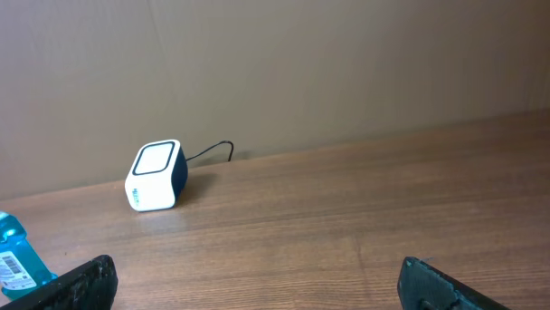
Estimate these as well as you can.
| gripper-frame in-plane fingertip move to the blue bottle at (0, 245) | 28 centimetres to the left; 14 centimetres down |
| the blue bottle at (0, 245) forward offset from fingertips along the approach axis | 17 centimetres |
